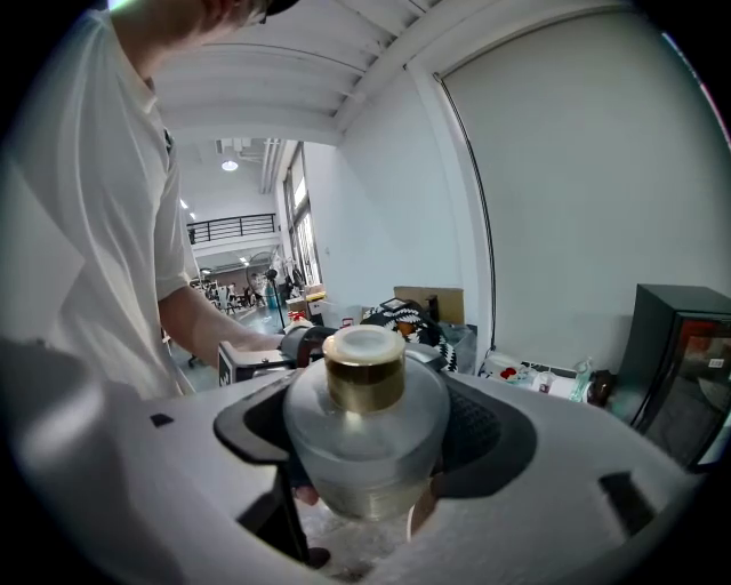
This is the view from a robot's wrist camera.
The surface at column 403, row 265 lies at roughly 132.6 cm from the camera.
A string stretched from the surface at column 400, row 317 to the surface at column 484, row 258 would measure 63.1 cm.
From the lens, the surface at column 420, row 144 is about 92.5 cm away.
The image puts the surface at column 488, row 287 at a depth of 95.1 cm.
